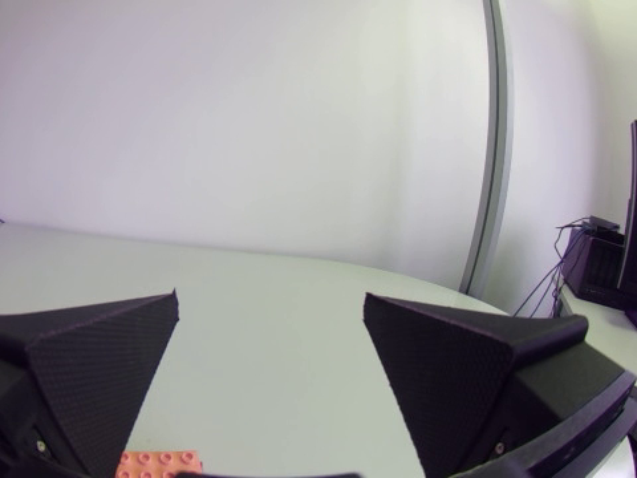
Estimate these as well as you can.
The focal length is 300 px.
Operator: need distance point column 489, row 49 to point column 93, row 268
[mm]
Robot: 1024 millimetres.
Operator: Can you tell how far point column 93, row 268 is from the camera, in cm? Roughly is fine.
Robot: 50 centimetres.
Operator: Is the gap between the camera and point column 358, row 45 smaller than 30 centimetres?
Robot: No.
